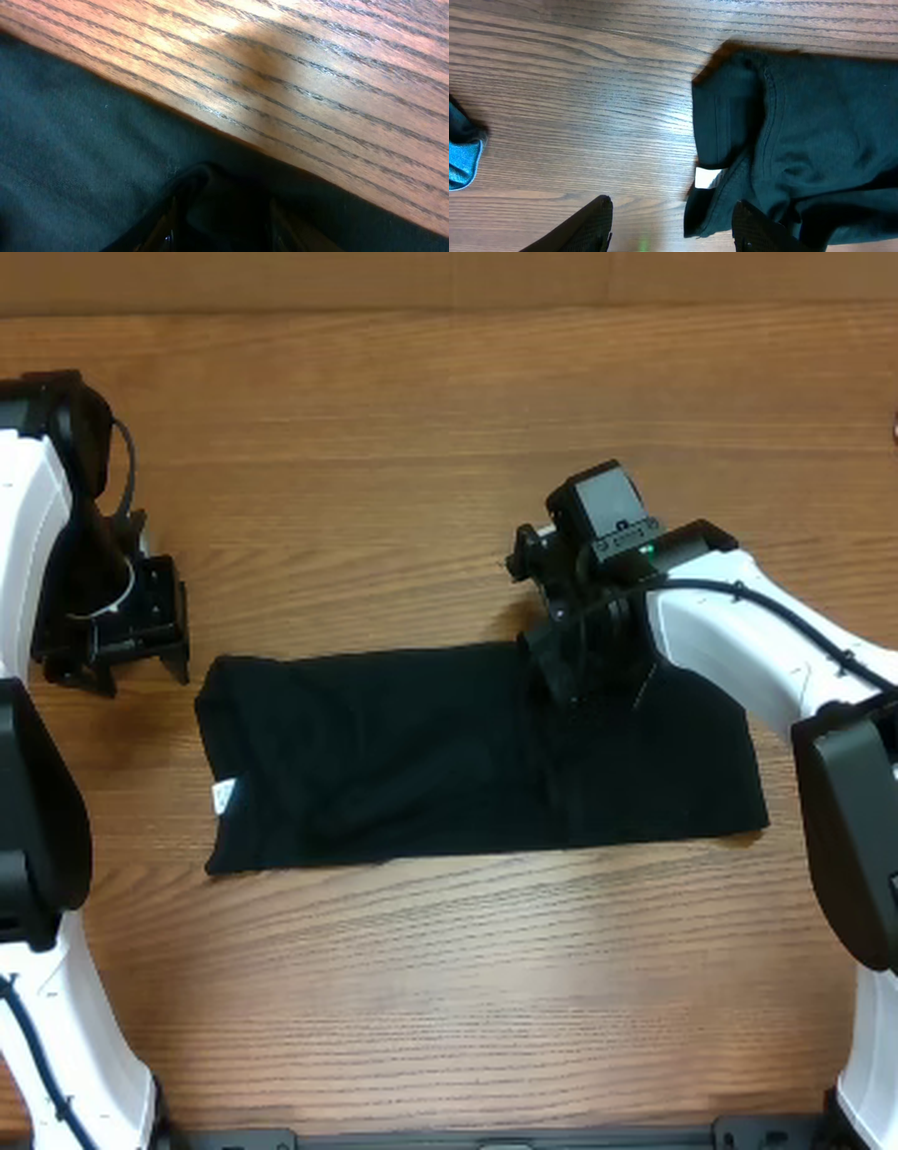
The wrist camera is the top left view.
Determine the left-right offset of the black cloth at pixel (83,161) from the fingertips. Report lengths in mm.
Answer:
It's 66 millimetres to the left.
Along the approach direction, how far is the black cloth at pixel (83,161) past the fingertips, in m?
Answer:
Around 0.019 metres to go.
